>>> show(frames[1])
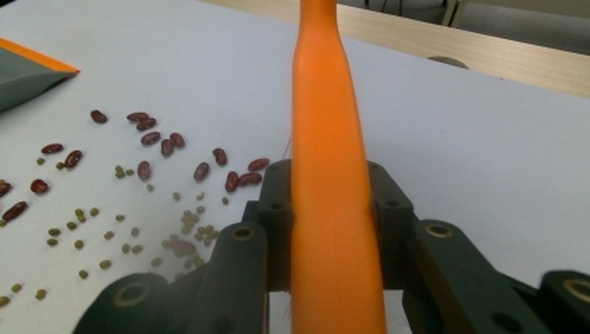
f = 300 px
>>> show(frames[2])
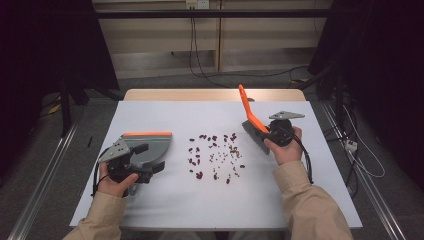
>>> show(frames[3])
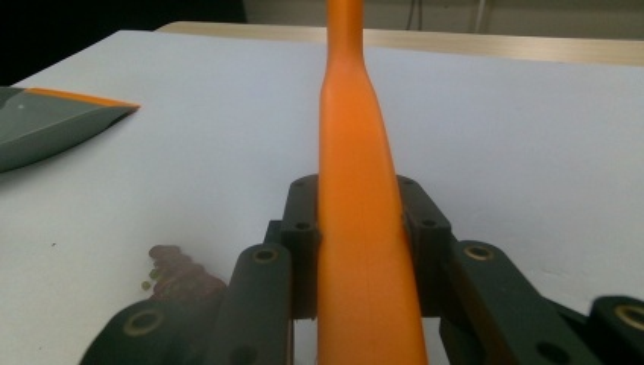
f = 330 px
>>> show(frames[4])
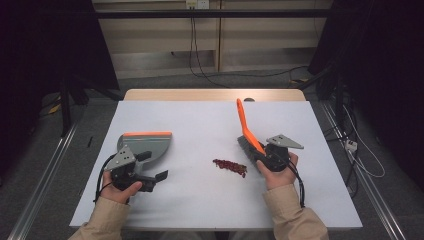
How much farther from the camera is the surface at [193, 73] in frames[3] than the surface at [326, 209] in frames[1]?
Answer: 29.0 cm
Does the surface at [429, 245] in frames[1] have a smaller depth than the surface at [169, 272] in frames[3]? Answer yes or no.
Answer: Yes
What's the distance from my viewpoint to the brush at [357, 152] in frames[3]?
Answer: 9.0 cm
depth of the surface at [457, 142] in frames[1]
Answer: 21.5 cm
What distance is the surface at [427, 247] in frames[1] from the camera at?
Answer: 6.3 cm
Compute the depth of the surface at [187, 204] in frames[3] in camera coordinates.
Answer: 21.9 cm
